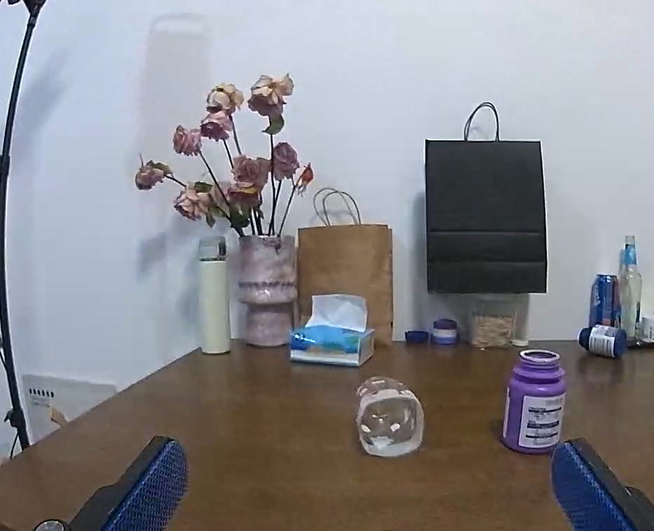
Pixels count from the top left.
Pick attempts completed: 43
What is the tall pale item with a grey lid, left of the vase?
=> It looks like a drink bottle or flask.
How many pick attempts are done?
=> 43 pick attempts have been completed.
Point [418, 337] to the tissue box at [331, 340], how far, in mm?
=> 280 millimeters
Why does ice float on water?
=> Ice floats because it is less dense than liquid water.
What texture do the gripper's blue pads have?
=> The blue pads have a fine, bumpy, grid-like texture.
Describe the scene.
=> A brown table stands against a white wall, with a vase of flowers, paper bags, a tissue box and various bottles and containers on it. A clear rounded object and an open purple jar are nearer the camera. Two blue textured gripper fingers reach in from the bottom corners.
